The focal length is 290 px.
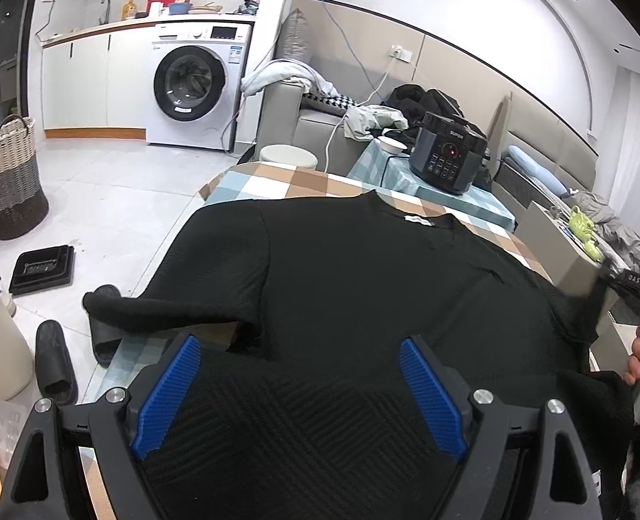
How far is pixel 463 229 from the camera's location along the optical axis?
1.800ft

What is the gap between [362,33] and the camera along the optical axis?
5.185ft

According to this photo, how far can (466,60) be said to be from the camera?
67.01 inches

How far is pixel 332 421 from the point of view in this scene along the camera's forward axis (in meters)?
0.194

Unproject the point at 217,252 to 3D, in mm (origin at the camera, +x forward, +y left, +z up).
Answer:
(306, 114, 8)

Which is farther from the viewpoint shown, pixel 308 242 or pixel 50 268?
pixel 50 268

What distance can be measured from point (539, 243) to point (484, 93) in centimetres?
190.8

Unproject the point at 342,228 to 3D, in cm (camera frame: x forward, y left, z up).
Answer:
(42.2, -3.3, 4.6)

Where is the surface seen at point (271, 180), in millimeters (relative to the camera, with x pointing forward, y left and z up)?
(523, 90, 150)

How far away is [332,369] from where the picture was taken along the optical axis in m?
0.239

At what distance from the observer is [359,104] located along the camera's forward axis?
72.51 inches

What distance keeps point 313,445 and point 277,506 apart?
0.179 ft

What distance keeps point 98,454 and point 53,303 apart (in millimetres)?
963

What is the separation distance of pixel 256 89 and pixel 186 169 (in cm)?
60.2

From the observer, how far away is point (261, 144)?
4.591 feet

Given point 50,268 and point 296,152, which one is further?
point 296,152

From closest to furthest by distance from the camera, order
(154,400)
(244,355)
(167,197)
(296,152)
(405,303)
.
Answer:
(154,400) < (244,355) < (405,303) < (167,197) < (296,152)

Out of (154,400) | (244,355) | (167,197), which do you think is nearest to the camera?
(154,400)

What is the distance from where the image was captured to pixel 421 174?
3.116 feet

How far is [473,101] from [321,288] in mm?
2484

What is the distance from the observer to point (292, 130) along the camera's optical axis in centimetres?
137.9

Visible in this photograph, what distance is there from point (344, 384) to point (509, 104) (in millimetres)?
2746
